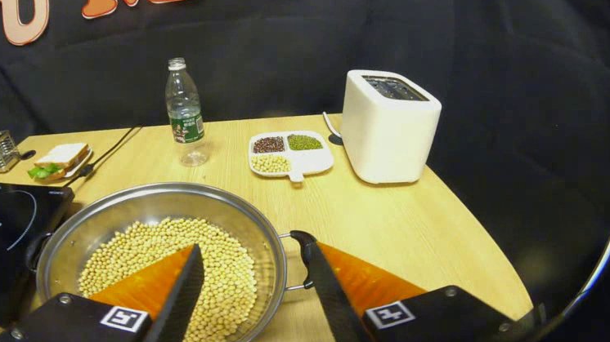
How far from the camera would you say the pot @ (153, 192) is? 11.9 inches
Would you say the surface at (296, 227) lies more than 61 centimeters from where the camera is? no
